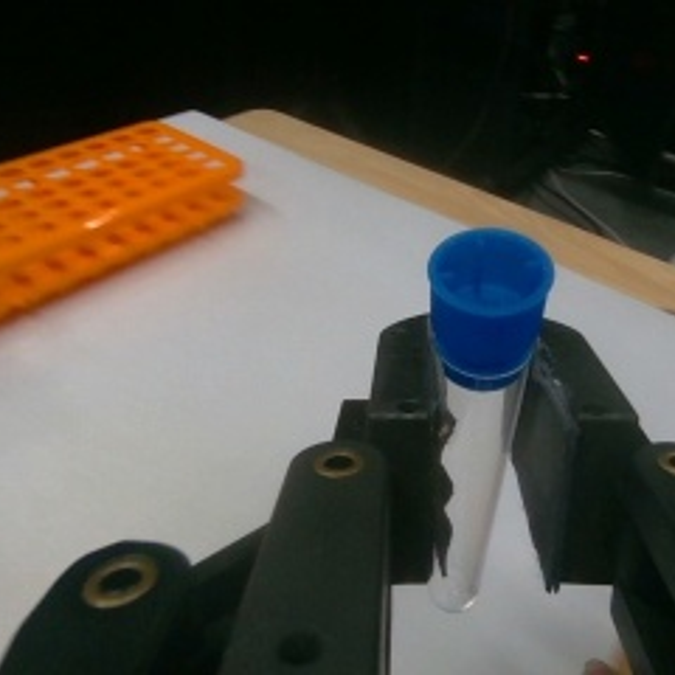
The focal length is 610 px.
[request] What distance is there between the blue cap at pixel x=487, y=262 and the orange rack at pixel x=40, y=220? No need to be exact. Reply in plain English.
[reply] From the blue cap at pixel x=487, y=262 to the orange rack at pixel x=40, y=220 it is 0.42 metres.
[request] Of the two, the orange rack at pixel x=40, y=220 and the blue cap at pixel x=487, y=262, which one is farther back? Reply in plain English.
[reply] Comparing the blue cap at pixel x=487, y=262 and the orange rack at pixel x=40, y=220, the more distant object is the orange rack.
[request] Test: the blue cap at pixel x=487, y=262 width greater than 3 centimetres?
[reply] nope
